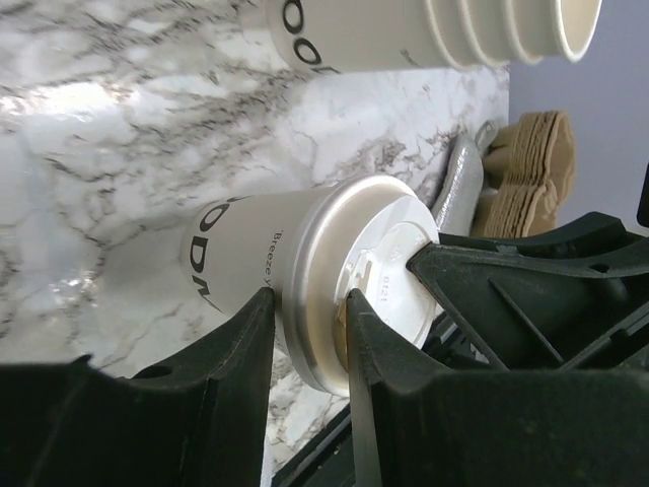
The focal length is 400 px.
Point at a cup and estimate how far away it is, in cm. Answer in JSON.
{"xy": [316, 244], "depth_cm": 13.8}
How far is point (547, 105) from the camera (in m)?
0.580
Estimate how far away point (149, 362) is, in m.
0.209
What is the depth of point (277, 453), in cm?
29.5
